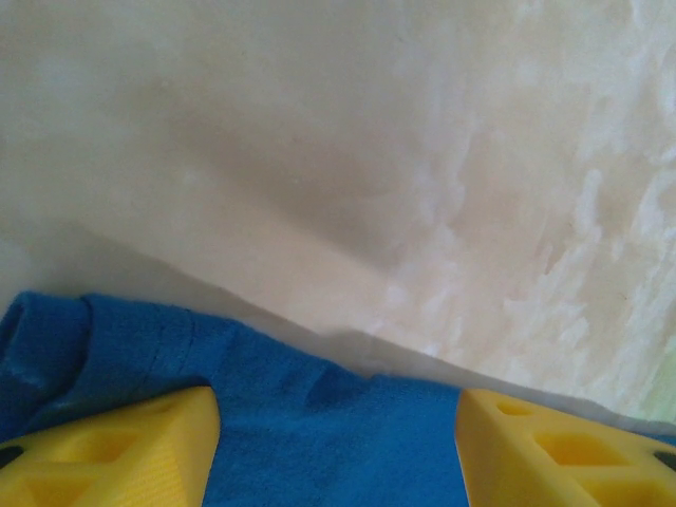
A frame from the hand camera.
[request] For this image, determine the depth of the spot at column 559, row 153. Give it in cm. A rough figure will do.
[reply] The spot at column 559, row 153 sits about 13cm away.
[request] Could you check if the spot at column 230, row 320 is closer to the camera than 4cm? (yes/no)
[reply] No.
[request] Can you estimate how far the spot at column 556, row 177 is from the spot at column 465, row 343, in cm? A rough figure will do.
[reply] Roughly 6cm in a straight line.
